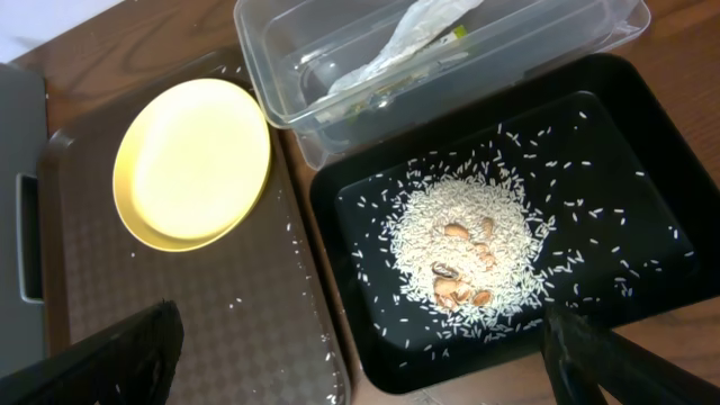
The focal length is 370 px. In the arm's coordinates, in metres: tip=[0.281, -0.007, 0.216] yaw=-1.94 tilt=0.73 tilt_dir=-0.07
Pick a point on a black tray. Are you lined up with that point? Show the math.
Black tray: pixel (630, 147)
Going straight down, the gripper lands at: (425, 310)
Gap right in the image ≈ 0.168 m
Gap up in the image ≈ 0.127 m
Image right, in the arm's axes = (cos(yaw), sin(yaw)) = (cos(-1.94), sin(-1.94)) = (-0.361, -0.933)
Image up, in the arm's axes = (-sin(yaw), cos(yaw)) = (0.933, -0.361)
Move = gap right × image right + gap up × image up = 0.168 × (-0.361, -0.933) + 0.127 × (0.933, -0.361) = (0.058, -0.203) m
New position = tip + move = (0.281, -0.007) + (0.058, -0.203) = (0.339, -0.210) m
Length of the move = √(0.058² + (-0.203)²) = 0.211 m
Lined up (within 0.02 m)? 0.211 ≥ 0.02, so no
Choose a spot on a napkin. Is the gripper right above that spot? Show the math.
Napkin: pixel (405, 46)
Going straight down, the gripper lands at: (425, 310)
Gap right in the image ≈ -0.005 m
Gap up in the image ≈ 0.222 m
Image right, in the arm's axes = (cos(yaw), sin(yaw)) = (cos(-1.94), sin(-1.94)) = (-0.361, -0.933)
Image up, in the arm's axes = (-sin(yaw), cos(yaw)) = (0.933, -0.361)
Move = gap right × image right + gap up × image up = -0.005 × (-0.361, -0.933) + 0.222 × (0.933, -0.361) = (0.209, -0.075) m
New position = tip + move = (0.281, -0.007) + (0.209, -0.075) = (0.490, -0.082) m
Length of the move = √(0.209² + (-0.075)²) = 0.222 m
Lined up (within 0.02 m)? 0.222 ≥ 0.02, so no
